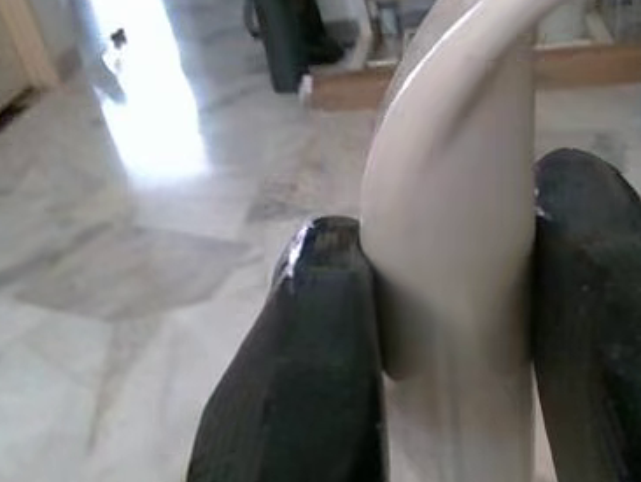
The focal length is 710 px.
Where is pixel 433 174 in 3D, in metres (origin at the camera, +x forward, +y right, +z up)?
(0.071, 0.011, 0.007)

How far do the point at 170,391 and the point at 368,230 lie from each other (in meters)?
1.174

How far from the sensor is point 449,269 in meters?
0.077

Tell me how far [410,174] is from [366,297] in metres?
0.014

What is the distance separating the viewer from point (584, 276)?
0.071 m

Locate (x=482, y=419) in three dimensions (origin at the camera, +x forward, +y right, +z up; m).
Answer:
(0.093, 0.022, -0.024)

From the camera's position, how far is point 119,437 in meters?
1.135

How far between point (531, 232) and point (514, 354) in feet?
0.056

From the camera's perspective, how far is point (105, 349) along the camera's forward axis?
1328 mm

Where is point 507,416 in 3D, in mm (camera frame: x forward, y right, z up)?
(95, 25, -24)

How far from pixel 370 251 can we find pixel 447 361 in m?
0.017

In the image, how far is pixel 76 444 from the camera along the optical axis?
1.144 metres

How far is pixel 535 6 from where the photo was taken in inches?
2.34

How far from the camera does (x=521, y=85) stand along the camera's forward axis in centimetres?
6.9

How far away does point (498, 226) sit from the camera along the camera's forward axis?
74 mm

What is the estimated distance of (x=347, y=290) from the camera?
76mm
